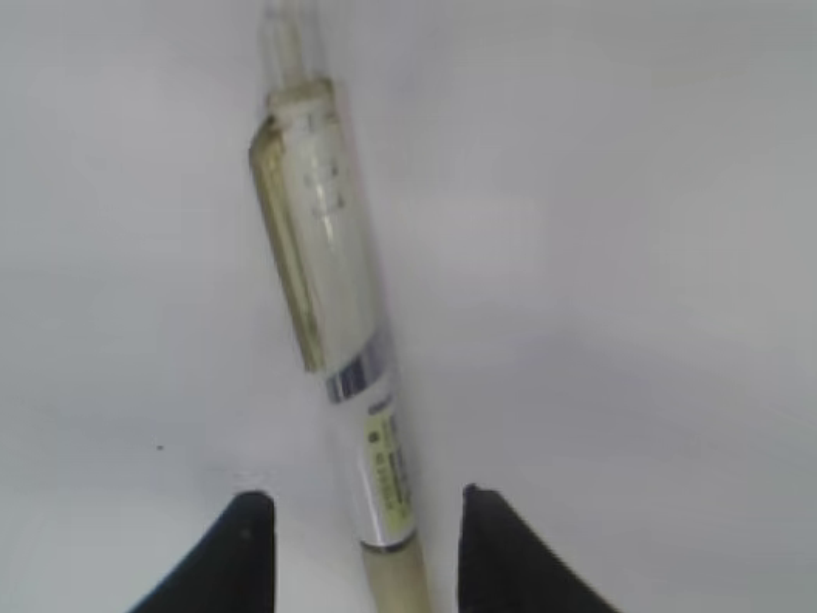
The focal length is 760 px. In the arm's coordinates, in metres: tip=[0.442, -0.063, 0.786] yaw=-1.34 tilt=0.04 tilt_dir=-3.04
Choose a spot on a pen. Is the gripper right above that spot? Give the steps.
Pen: pixel (347, 420)
Where the gripper would land: (368, 481)
Error right in the image ≈ -0.004 m
Error up in the image ≈ 0.011 m
Image right, in the arm's axes = (cos(yaw), sin(yaw)) = (cos(-1.34), sin(-1.34)) = (0.229, -0.973)
Image up, in the arm's axes = (-sin(yaw), cos(yaw)) = (0.973, 0.229)
Move = error right × image right + error up × image up = -0.004 × (0.229, -0.973) + 0.011 × (0.973, 0.229) = (0.010, 0.006) m
New position = tip + move = (0.442, -0.063) + (0.010, 0.006) = (0.452, -0.057) m
Length of the move = √(0.010² + 0.006²) = 0.012 m
Lined up (within 0.02 m)? 0.012 < 0.02, so yes
